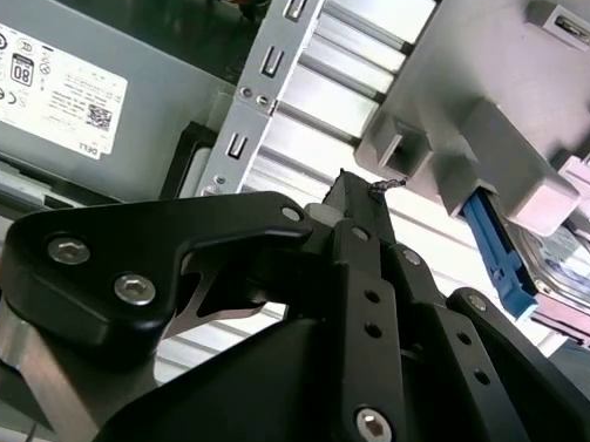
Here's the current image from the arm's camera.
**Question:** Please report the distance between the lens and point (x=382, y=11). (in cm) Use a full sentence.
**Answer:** Seen from the camera, point (x=382, y=11) lies at a depth of 31.9 cm.

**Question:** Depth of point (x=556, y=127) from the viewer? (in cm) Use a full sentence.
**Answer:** In this image, the depth of point (x=556, y=127) is roughly 34.1 cm.

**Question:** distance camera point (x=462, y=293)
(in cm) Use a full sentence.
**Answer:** The camera sees point (x=462, y=293) at a depth of 11.6 cm.

